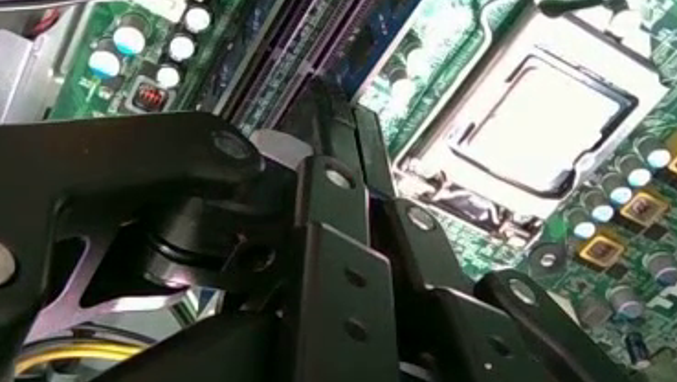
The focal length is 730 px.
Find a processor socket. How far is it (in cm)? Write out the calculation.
Pixel: (542, 111)
Opposite edges: (449, 212), (608, 36)
Size in pixels = √((608 − 449)² + (212 − 36)²) = 237 px
Physical size ≈ 6.5 cm
Depth = focal length × physical size / size in pixels = 730 × 6.5 / 237 = 20.0 cm
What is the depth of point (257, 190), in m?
0.12
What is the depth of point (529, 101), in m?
0.19
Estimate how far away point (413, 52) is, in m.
0.19
